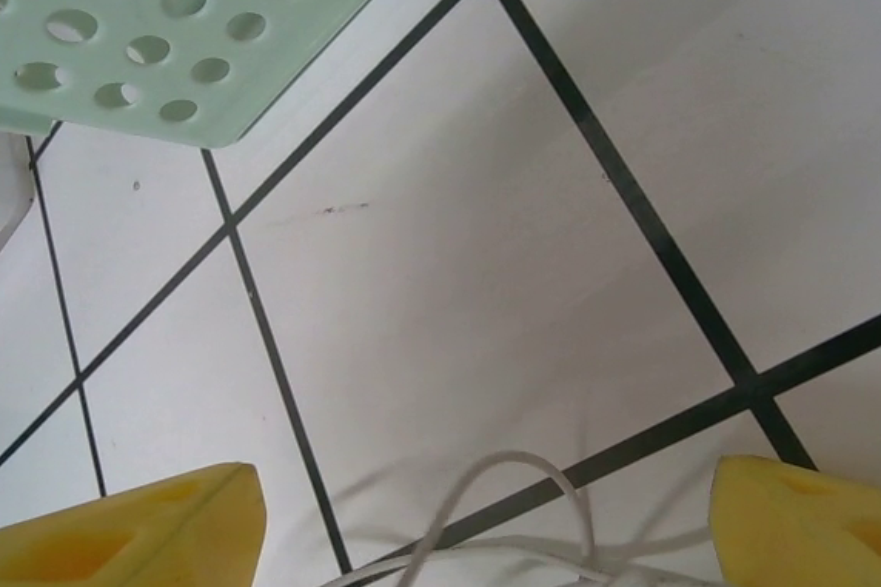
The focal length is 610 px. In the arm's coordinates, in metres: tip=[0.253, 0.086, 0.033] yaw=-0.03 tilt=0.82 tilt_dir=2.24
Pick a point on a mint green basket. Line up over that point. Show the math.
Mint green basket: at (145, 13)
Spot straight below the gripper: (559, 464)
Gap right in the image ≈ -0.063 m
Gap up in the image ≈ 0.089 m
Image right, in the arm's axes = (cos(yaw), sin(yaw)) = (cos(-0.03), sin(-0.03)) = (1.000, -0.030)
Image up, in the arm's axes = (-sin(yaw), cos(yaw)) = (0.030, 1.000)
Move = gap right × image right + gap up × image up = -0.063 × (1.000, -0.030) + 0.089 × (0.030, 1.000) = (-0.060, 0.091) m
New position = tip + move = (0.253, 0.086) + (-0.060, 0.091) = (0.193, 0.177) m
Length of the move = √((-0.060)² + 0.091²) = 0.109 m
Lined up before the move (within 0.02 m)? 0.109 ≥ 0.02, so no
